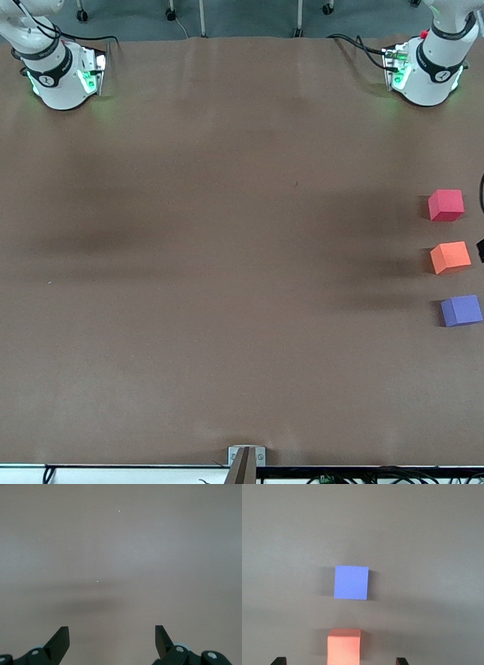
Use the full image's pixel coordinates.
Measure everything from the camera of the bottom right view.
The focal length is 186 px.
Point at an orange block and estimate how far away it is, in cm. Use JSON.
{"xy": [343, 648], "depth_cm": 35.2}
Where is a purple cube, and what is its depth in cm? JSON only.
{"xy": [351, 582], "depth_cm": 34.0}
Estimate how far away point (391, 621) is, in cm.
40.5
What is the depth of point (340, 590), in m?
0.342
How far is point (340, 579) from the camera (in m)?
0.340
